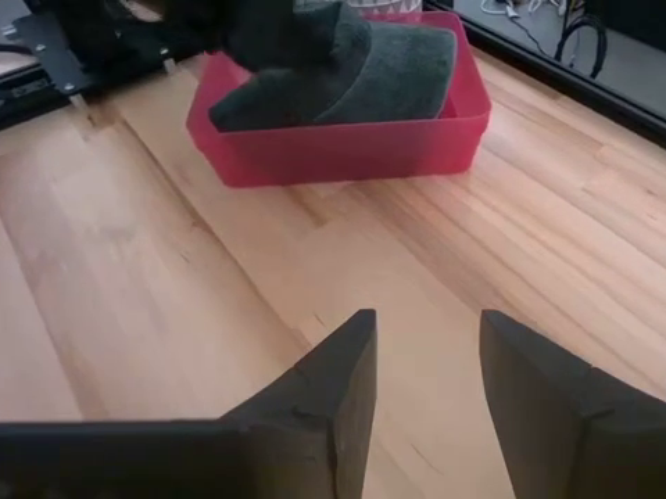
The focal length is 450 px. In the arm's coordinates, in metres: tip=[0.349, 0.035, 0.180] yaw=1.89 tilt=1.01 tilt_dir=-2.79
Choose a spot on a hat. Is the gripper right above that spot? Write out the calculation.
Hat: at (344, 68)
Spot straight below the gripper: (422, 483)
Error right in the picture ≈ -0.054 m
Error up in the picture ≈ 0.290 m
Picture right, in the arm's axes = (cos(yaw), sin(yaw)) = (cos(1.89), sin(1.89)) = (-0.314, 0.949)
Picture up, in the arm's axes = (-sin(yaw), cos(yaw)) = (-0.949, -0.314)
Move = error right × picture right + error up × picture up = -0.054 × (-0.314, 0.949) + 0.290 × (-0.949, -0.314) = (-0.258, -0.142) m
Target = tip + move = (0.349, 0.035) + (-0.258, -0.142) = (0.091, -0.107) m
Length of the move = √((-0.258)² + (-0.142)²) = 0.294 m
Lined up (within 0.02 m)? 0.294 ≥ 0.02, so no
